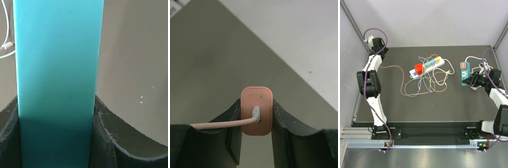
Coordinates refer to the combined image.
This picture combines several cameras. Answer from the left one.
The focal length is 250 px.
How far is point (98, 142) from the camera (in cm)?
8.6
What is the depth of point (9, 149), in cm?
8.4
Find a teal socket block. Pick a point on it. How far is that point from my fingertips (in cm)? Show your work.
Where the fingertips would meet: at (56, 95), depth ≈ 14.9 cm
Teal socket block: at (58, 2), depth ≈ 8.4 cm
Ahead = object depth − fingertip depth = 8.4 − 14.9 = -6.5 cm
Right of the fingertips ≈ 0.2 cm
Down from the fingertips ≈ -4.0 cm
Straight-line distance = √(ahead² + right² + down²) = √((-6.5)² + 0.2² + (-4.0)²) = 7.6 cm
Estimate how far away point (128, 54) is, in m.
0.260
